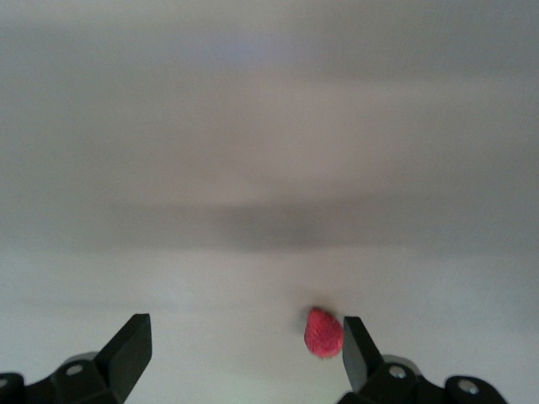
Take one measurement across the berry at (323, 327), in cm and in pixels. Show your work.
Physical span ≈ 3.5 cm
Edges: (323, 310), (323, 358)
Span in pixels = 358 - 310 = 48 px
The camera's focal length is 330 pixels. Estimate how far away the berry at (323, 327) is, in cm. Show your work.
Depth = focal length × physical span / span in pixels = 330 × 3.5 / 48 = 24.1 cm
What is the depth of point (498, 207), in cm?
19.0
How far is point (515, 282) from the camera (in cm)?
22.3
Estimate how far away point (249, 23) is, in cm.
14.7
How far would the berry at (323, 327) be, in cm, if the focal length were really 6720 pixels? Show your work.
Depth = focal length × physical span / span in pixels = 6720 × 3.5 / 48 = 490.0 cm
